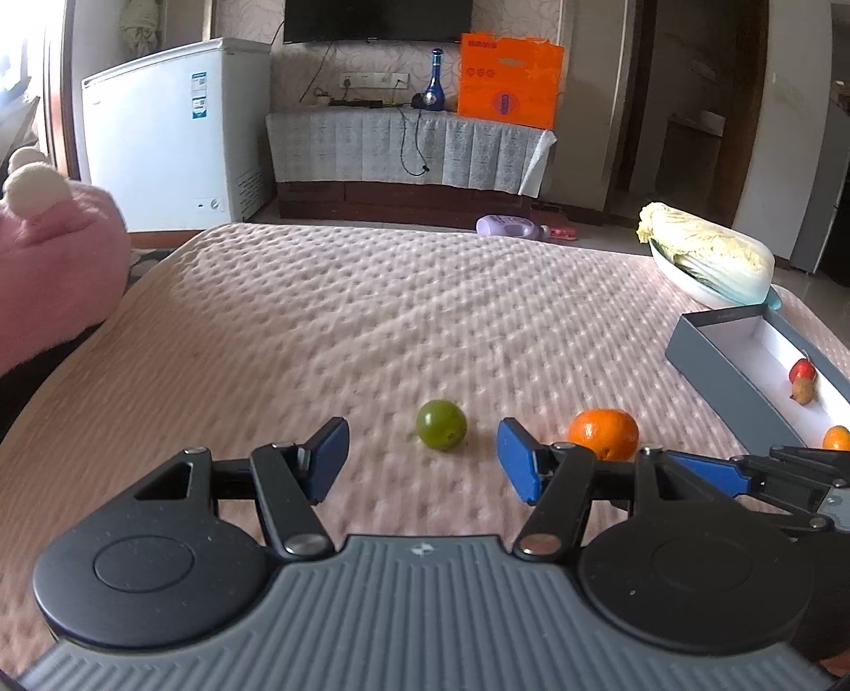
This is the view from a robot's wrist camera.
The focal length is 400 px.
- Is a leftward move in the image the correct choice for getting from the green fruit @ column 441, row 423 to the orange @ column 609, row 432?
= no
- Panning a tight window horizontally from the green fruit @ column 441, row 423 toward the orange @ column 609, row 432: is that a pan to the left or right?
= right
